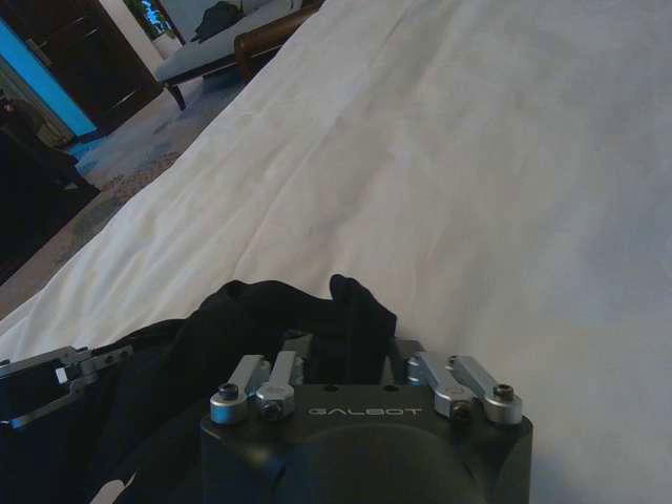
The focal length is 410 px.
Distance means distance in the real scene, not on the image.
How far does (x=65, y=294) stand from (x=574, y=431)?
551mm

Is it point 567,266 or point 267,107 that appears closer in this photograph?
point 567,266

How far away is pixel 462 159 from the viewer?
0.355m

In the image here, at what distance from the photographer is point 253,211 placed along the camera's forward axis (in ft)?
1.450

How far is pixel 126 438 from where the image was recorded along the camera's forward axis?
240mm

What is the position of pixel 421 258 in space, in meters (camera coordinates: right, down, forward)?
(0.066, 0.002, 0.300)

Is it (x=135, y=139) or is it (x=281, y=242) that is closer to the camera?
(x=281, y=242)

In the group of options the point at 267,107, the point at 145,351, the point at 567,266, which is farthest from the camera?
the point at 267,107

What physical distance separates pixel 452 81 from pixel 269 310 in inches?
13.23

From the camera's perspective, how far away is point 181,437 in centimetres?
21.7

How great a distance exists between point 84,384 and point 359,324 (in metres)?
0.193

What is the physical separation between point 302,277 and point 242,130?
1.316ft

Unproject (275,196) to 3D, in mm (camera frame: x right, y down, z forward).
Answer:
(-59, -63, 442)

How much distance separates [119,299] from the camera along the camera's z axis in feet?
1.468

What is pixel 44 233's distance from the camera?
2.763 meters

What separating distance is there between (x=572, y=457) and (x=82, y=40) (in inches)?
197.63

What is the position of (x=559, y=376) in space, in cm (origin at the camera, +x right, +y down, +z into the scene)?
(11.7, 6.2, 21.0)

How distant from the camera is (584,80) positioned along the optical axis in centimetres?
35.5

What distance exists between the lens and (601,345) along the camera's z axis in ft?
0.699

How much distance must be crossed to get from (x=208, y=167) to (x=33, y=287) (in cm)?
226.4

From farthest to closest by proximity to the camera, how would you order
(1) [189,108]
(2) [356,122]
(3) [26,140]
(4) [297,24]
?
(1) [189,108] > (3) [26,140] > (4) [297,24] > (2) [356,122]

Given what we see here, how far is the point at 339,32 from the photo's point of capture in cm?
79.4

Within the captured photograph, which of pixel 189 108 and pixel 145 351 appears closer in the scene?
pixel 145 351
